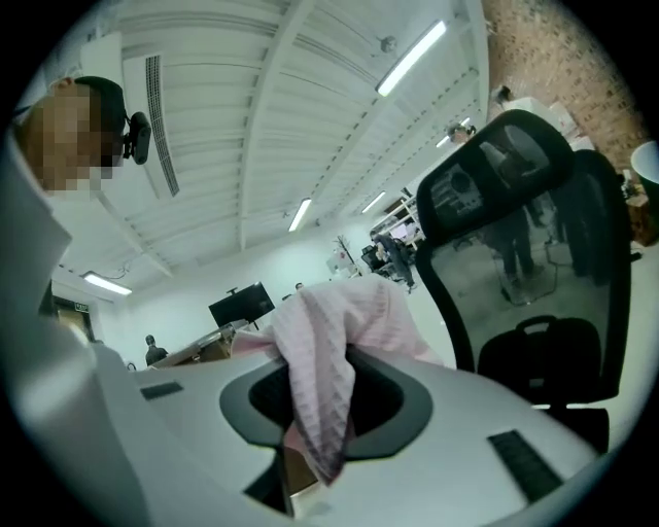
Between the point at <226, 237> and the point at <202, 171>, the nearer to the camera turns out to be the point at <202, 171>.
In this image, the depth of the point at <212, 219> is roughly 2.3m.
In this image, the depth of the point at <374, 169> is roughly 3.6m.
Looking at the point at <268, 203> and the point at <347, 183>, the camera sits closer to the point at <268, 203>.
Measured from the camera, the point at <370, 141> is 2.6m away.
